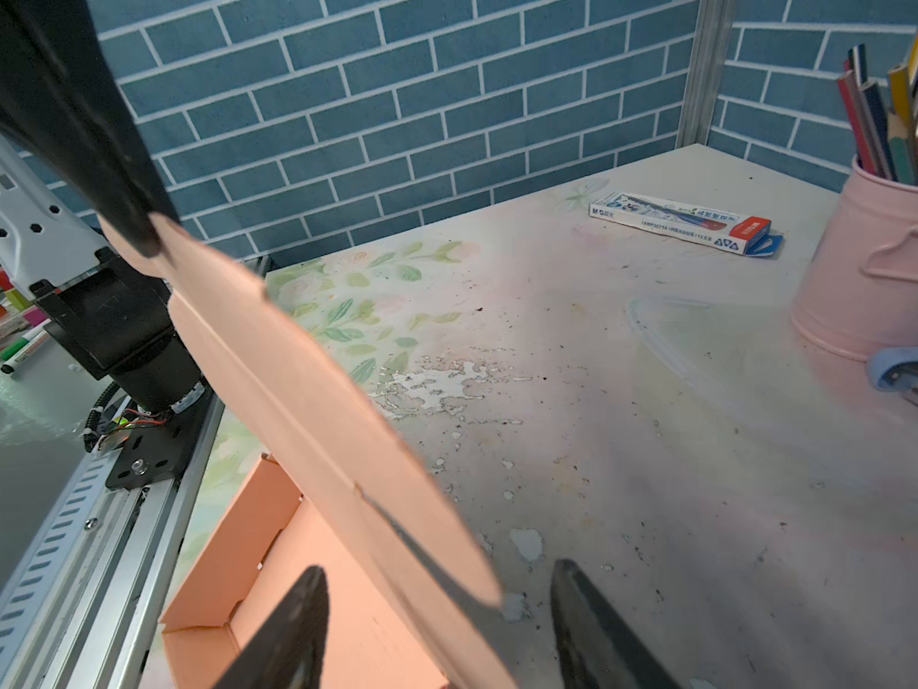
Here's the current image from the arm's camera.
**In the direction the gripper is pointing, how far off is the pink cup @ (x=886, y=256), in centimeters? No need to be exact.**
approx. 18 centimeters

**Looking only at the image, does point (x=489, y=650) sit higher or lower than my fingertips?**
lower

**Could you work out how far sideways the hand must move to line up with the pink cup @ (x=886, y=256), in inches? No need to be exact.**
right: 11 inches

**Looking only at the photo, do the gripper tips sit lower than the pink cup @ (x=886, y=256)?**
yes

